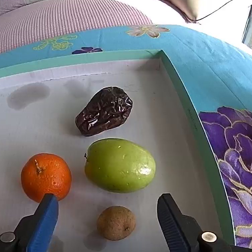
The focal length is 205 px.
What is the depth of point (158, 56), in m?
0.237
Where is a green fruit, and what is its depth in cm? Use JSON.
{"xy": [119, 164], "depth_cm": 13.3}
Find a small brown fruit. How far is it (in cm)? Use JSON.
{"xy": [116, 222], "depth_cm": 12.6}
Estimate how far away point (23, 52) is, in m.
0.327
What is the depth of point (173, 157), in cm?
17.2
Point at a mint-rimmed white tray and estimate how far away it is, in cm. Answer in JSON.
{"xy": [60, 60], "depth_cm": 23.9}
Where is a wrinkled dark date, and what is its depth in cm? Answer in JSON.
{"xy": [104, 115], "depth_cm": 18.0}
